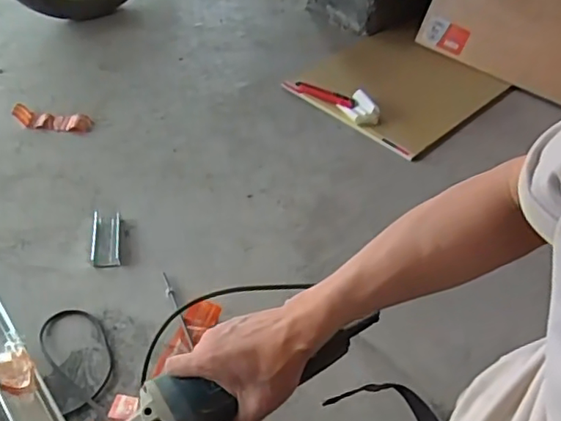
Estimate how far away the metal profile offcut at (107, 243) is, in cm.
102.8
